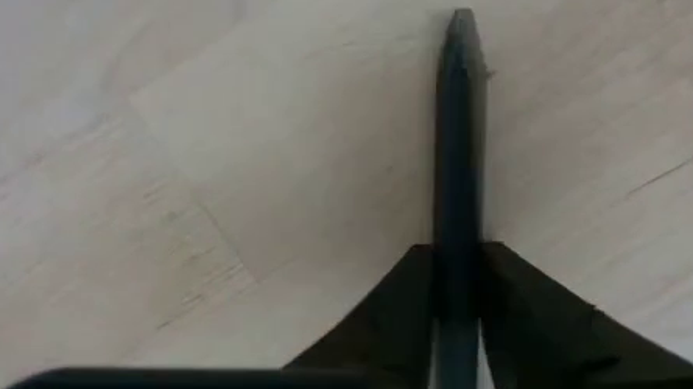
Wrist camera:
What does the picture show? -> A slim, dark, pen-like object with a tapered tip lies between a gripper's black jaws, over a pale wood-grain surface.
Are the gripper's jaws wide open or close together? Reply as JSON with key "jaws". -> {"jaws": "close together"}
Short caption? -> Dark pen-like object over pale wood
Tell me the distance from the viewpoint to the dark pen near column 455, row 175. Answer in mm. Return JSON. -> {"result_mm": 92}
